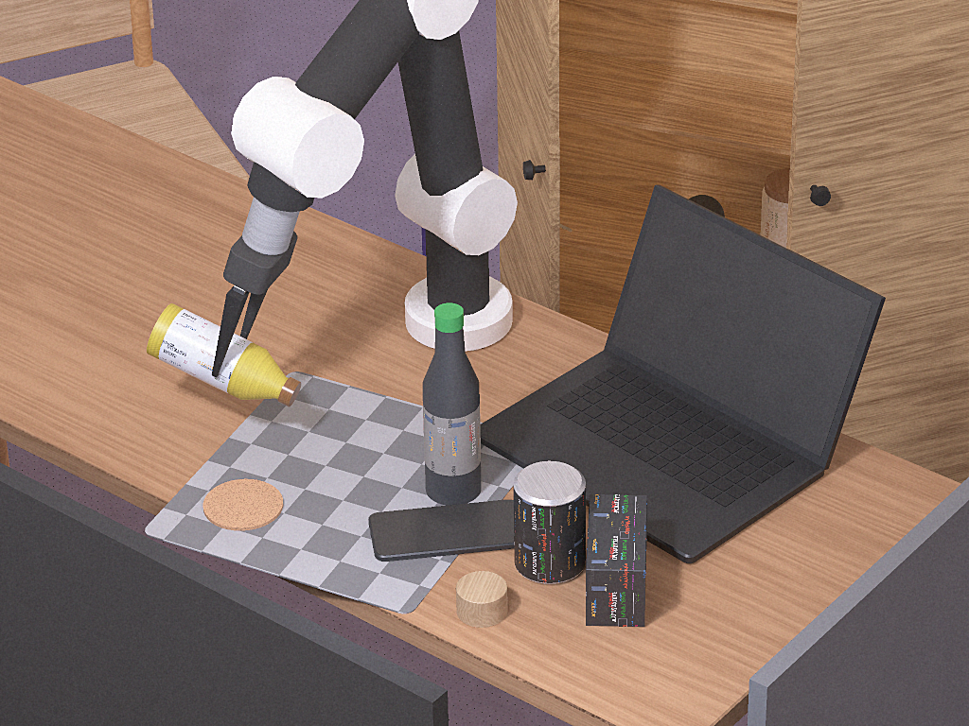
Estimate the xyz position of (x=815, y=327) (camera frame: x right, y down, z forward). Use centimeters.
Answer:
(35.5, -3.8, 352.8)

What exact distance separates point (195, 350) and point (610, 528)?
1.672ft

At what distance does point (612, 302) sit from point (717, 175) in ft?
1.026

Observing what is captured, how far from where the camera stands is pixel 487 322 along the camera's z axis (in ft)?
12.232

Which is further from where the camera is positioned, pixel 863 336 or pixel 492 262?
pixel 492 262

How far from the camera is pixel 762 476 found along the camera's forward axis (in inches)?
138.45

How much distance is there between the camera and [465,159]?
3.616 metres

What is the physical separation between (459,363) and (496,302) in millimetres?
352

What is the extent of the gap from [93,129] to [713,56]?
1.054m

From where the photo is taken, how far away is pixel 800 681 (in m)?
3.083

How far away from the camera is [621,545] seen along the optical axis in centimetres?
332.8

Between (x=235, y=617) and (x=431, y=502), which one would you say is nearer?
(x=235, y=617)

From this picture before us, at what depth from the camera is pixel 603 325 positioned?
199.74 inches

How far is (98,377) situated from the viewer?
3.710m

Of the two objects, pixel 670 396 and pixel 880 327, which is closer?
pixel 670 396

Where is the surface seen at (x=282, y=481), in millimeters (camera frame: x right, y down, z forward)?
(-218, 128, 3544)

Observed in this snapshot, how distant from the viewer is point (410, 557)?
11.246 feet
